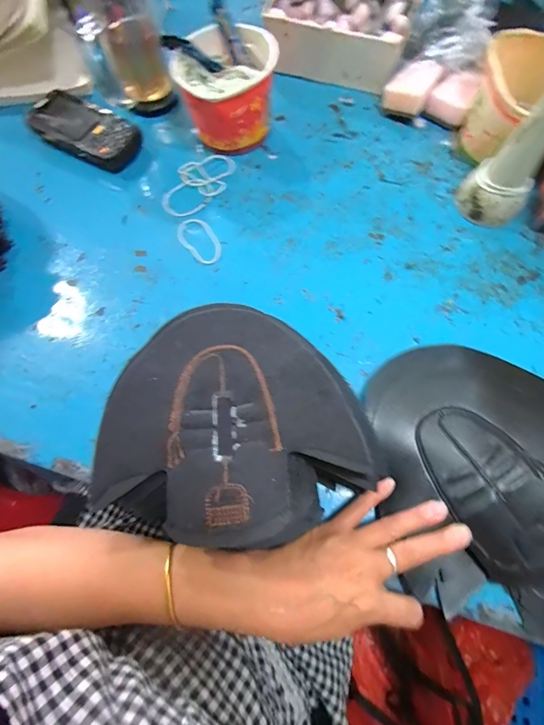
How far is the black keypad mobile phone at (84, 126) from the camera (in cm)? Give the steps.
Edges: (33, 106), (137, 155)
Real size across the view ≈ 14.7 cm
Apparent size = √((137 − 33)² + (155 − 106)²) = 115 px
Focal length ≈ 360 px
Distance = focal length × real size ÷ apparent size = 360 × 14.7 ÷ 115 = 46.0 cm
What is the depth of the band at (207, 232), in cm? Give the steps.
Edges: (182, 221), (218, 260)
Real size across the view ≈ 6.1 cm
Apparent size = √((218 − 182)² + (260 − 221)²) = 53 px
Distance = focal length × real size ÷ apparent size = 360 × 6.1 ÷ 53 = 41.4 cm
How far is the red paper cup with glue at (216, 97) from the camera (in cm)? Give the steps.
Edges: (237, 23), (236, 153)
Real size across the view ≈ 15.9 cm
Apparent size = √((237 − 236)² + (153 − 23)²) = 130 px
Distance = focal length × real size ÷ apparent size = 360 × 15.9 ÷ 130 = 44.0 cm
